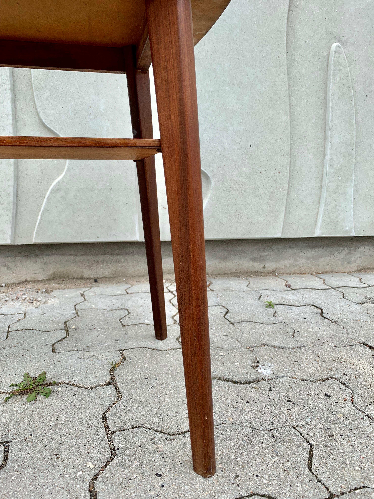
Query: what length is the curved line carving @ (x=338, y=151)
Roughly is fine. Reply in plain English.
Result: Probably 2 feet.
